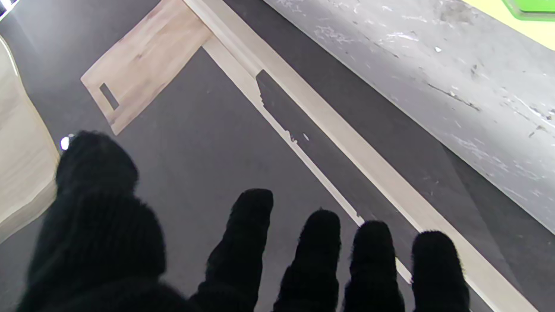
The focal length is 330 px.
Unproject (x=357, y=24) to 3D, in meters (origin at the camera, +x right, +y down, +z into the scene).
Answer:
(0.094, -0.156, 0.400)

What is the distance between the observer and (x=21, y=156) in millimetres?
656

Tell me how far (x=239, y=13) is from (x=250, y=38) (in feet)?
0.224

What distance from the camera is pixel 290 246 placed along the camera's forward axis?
0.539 metres

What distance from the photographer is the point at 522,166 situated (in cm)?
34.6

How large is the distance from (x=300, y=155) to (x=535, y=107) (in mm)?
340

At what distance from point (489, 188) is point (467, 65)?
9.33 inches

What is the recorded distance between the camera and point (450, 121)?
40.4 centimetres

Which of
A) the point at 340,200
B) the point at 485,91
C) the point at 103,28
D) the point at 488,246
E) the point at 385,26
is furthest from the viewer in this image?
the point at 103,28

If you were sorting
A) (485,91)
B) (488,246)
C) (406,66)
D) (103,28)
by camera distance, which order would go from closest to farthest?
1. (485,91)
2. (406,66)
3. (488,246)
4. (103,28)

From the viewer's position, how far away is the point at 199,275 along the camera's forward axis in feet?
1.852

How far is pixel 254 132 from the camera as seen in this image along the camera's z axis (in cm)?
59.7

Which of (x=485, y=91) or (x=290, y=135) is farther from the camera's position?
(x=290, y=135)

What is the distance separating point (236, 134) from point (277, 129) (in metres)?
0.079

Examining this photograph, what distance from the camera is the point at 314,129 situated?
22.15 inches

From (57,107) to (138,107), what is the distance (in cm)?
20.8

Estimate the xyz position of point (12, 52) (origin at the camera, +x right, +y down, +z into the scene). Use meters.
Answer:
(-0.679, -0.265, 0.786)

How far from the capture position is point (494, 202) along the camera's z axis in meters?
0.447

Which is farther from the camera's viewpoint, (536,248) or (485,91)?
(536,248)

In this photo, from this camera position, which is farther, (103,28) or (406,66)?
(103,28)

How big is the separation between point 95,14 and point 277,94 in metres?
0.527

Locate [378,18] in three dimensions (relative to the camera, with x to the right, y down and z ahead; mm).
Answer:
(103, -141, 347)

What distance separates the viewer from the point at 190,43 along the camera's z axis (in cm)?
68.7
